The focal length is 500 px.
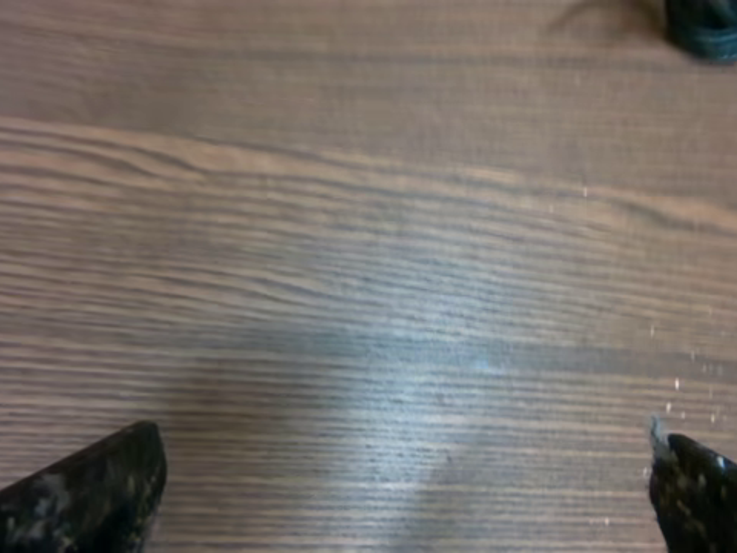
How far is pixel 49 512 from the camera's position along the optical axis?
0.070 metres

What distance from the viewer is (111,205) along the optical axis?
0.188 metres

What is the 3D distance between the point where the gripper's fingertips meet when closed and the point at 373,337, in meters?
0.090

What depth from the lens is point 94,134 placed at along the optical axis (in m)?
0.195

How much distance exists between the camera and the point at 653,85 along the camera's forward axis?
0.231 m

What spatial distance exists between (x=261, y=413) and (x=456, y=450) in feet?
0.227

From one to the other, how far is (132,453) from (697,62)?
292 millimetres

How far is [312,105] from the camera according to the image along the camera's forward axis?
208 millimetres

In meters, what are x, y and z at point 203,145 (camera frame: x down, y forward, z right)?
(-0.050, 0.198, -0.063)

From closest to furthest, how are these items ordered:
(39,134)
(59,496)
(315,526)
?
1. (59,496)
2. (315,526)
3. (39,134)

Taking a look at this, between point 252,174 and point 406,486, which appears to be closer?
point 406,486

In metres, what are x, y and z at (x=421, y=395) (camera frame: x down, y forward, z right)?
(0.043, 0.179, 0.019)

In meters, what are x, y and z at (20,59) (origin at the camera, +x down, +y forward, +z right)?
(-0.082, 0.200, -0.130)

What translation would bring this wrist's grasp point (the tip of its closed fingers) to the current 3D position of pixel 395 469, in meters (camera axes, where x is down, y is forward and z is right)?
(0.033, 0.077, 0.001)

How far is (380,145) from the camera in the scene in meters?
0.206

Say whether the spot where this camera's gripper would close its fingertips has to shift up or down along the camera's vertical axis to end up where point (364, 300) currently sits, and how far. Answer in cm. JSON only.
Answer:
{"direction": "up", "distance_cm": 2.5}

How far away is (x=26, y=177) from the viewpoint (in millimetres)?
188

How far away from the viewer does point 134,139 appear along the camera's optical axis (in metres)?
0.196

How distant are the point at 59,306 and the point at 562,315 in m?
0.182

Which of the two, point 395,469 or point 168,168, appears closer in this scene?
point 395,469

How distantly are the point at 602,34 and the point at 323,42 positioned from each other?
13.8 cm

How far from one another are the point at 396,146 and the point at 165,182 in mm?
90

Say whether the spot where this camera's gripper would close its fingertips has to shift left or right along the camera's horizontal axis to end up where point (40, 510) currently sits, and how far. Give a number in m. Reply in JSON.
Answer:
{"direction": "left", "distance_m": 0.050}

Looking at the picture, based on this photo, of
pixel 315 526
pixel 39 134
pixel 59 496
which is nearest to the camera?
pixel 59 496

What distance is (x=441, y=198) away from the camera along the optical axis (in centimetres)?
20.2

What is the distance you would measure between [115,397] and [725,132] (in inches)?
11.25

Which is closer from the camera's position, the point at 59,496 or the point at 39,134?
the point at 59,496
